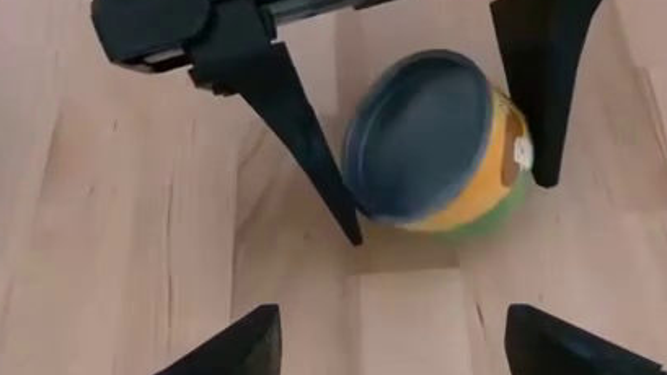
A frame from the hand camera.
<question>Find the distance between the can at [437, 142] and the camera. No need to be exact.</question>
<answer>~18 cm</answer>
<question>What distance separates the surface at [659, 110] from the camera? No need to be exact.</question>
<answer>~23 cm</answer>
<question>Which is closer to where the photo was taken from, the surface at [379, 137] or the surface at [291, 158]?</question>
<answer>the surface at [379, 137]</answer>
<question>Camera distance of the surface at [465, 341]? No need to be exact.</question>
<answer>~19 cm</answer>
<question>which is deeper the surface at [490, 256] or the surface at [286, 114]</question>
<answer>the surface at [490, 256]</answer>
